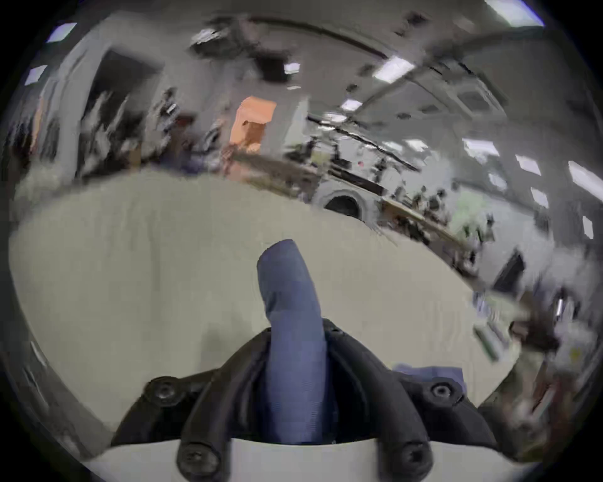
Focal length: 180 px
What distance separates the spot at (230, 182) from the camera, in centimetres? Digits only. 96.5
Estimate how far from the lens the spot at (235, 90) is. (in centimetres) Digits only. 433.9
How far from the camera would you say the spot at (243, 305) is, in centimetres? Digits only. 27.7
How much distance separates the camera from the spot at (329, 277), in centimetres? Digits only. 43.5
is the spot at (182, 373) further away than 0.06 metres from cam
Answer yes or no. yes
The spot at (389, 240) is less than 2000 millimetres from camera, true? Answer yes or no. yes
